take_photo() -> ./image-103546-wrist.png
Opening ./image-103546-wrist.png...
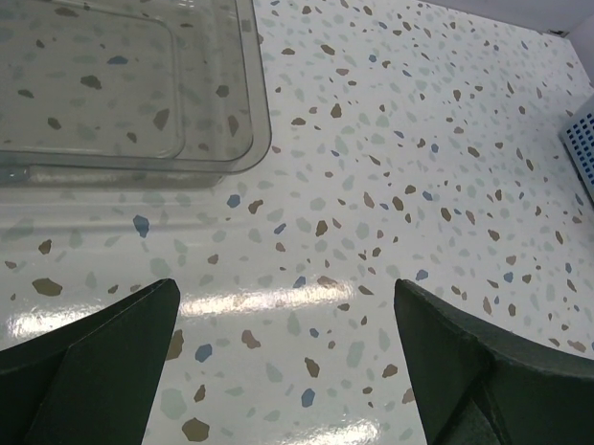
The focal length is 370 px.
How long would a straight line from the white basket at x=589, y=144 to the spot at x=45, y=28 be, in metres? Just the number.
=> 0.741
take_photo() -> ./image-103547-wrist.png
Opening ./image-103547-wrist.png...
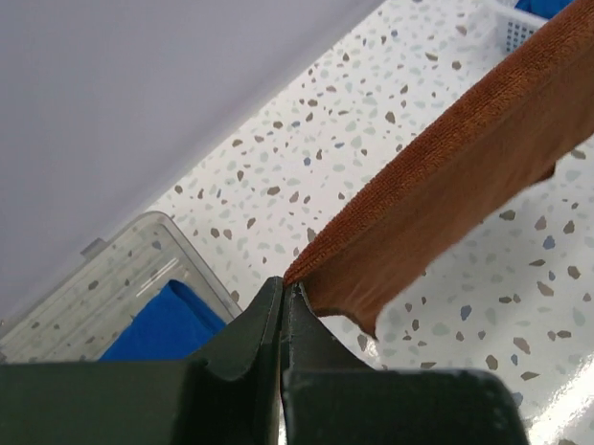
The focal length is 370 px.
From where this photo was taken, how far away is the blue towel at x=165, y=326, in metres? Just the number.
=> 0.515
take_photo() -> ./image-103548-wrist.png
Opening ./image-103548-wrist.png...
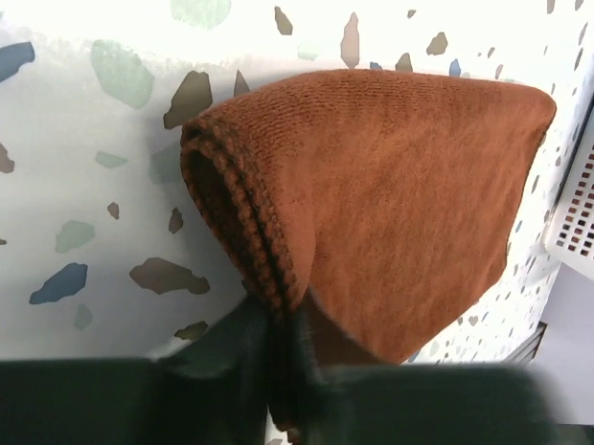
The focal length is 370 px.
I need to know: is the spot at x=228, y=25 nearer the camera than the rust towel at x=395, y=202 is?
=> Yes
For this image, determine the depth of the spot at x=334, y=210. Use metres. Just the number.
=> 0.157
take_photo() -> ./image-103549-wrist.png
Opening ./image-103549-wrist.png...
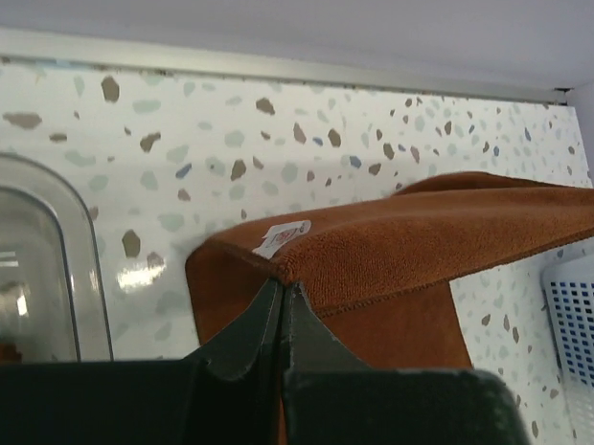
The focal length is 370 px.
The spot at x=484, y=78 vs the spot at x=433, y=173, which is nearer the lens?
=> spot at x=433, y=173
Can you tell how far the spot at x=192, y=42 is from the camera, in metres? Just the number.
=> 0.321
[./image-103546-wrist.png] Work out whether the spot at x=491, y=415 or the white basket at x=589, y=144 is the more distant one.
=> white basket at x=589, y=144
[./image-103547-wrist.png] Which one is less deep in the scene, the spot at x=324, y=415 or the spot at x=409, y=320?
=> spot at x=324, y=415
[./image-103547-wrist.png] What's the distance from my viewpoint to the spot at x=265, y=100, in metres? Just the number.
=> 0.678
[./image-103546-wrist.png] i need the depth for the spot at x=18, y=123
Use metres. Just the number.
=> 0.330
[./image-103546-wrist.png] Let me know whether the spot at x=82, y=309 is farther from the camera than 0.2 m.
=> Yes
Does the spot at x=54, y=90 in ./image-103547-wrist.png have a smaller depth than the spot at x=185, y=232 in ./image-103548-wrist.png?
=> No
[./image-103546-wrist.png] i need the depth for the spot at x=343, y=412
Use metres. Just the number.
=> 0.334
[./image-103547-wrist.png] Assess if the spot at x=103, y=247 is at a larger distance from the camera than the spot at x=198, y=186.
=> No
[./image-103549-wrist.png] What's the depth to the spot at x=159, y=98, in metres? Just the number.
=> 0.302
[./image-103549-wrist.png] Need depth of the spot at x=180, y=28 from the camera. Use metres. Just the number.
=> 0.310
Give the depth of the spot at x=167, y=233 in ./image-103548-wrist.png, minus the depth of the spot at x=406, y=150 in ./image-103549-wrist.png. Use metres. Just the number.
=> -0.299
